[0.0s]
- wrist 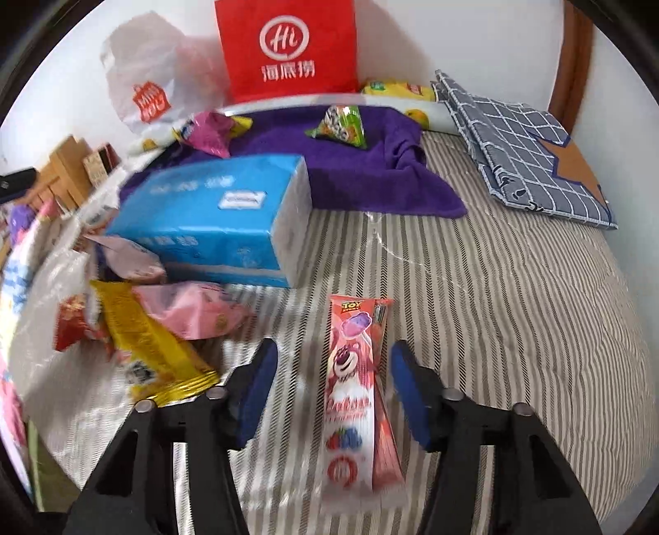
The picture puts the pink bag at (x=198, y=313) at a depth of 0.113m.
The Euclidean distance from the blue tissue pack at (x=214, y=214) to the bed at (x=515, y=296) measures 0.211m.
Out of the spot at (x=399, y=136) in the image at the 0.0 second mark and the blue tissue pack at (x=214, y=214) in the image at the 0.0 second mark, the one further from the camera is the spot at (x=399, y=136) in the image at the 0.0 second mark.
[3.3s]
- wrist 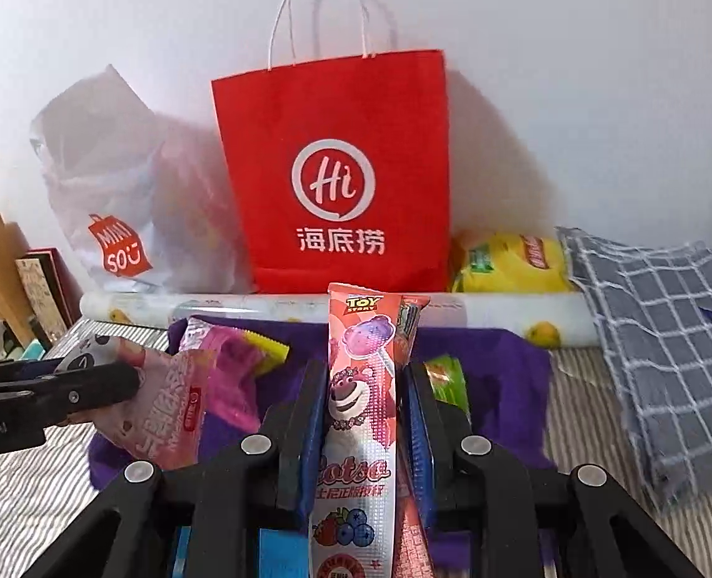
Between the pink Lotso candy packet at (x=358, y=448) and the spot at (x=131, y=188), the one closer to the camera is the pink Lotso candy packet at (x=358, y=448).
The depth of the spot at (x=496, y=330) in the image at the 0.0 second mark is 0.141m.
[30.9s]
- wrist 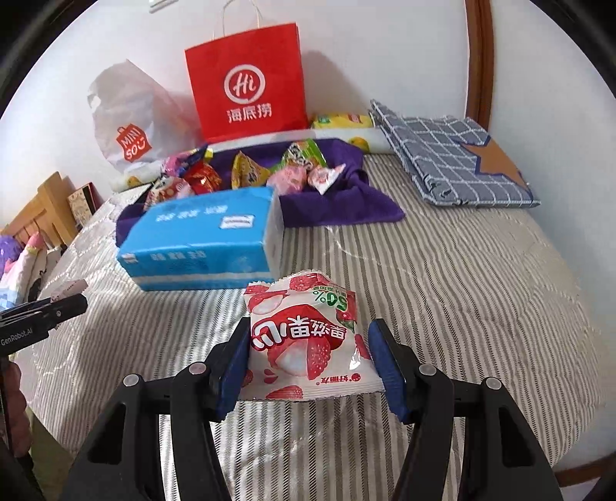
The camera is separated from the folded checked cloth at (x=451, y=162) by 0.317m.
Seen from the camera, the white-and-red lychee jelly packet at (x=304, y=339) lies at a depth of 0.098m.
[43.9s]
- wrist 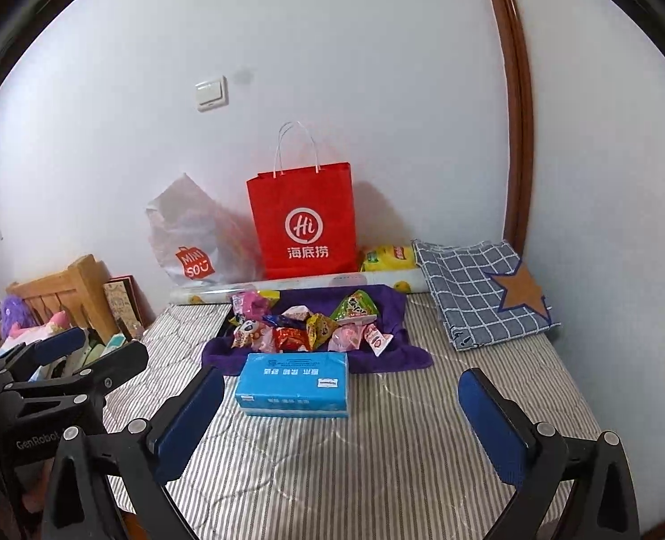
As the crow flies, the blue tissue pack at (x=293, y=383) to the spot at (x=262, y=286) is 0.307m.
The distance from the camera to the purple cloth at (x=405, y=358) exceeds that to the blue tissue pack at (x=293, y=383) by 0.069m.
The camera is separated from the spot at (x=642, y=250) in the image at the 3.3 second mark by 0.368m.
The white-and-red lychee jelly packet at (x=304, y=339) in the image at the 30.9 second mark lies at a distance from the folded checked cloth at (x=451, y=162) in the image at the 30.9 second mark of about 0.374m.
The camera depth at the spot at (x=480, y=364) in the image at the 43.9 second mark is 0.395m.
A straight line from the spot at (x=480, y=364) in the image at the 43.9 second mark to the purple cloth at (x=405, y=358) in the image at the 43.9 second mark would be 0.135m long.
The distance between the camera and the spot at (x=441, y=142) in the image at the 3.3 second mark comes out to 0.312m.
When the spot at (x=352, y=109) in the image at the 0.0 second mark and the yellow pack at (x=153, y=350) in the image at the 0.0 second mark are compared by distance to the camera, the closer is the yellow pack at (x=153, y=350) in the image at the 0.0 second mark.
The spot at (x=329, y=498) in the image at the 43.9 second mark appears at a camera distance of 0.242m.
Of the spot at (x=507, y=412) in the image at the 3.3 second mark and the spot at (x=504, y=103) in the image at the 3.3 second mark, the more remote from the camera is the spot at (x=504, y=103) in the image at the 3.3 second mark.
